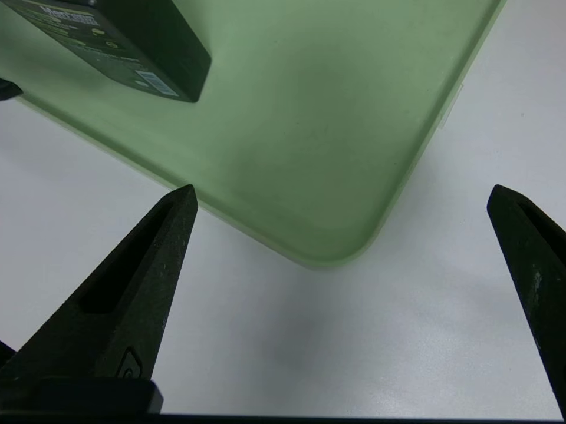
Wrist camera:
Which is nearer to us in this shot, point column 490, row 378 or point column 147, row 142?

Point column 490, row 378.

Estimate the distance between the camera and point column 435, row 258.

~217 mm.

How far is point column 175, row 95 from me, looking through this camera?

~238 mm.

At what distance from the camera does point column 385, row 20 appear?

~232 mm.

How far from the camera would you say point column 260, row 227 is?

~234 mm.

